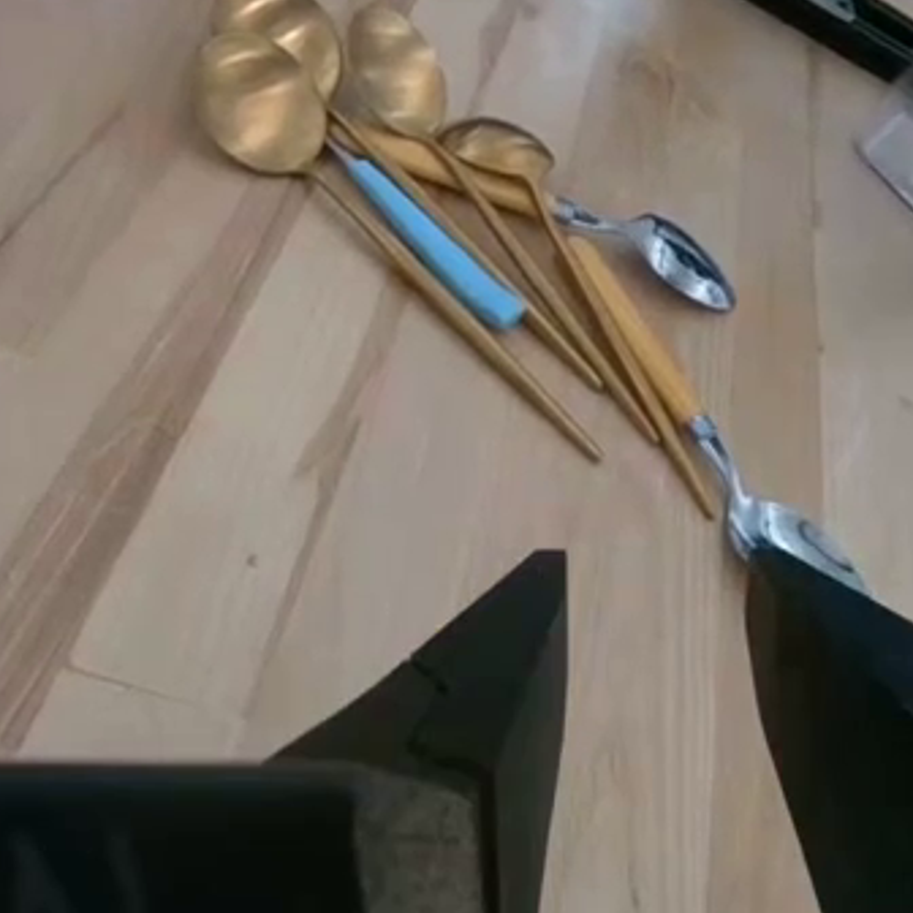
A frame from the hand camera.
1. fingertips to the light blue handle at column 495, row 305, forward component along the gripper's pointing direction only?
[A] 46.3 cm [B] 22.7 cm
[B] 22.7 cm
2. Which way is the light blue handle at column 495, row 305 from the fingertips, left or right, and how far?
[A] right 4.0 cm [B] left 4.0 cm
[B] left 4.0 cm
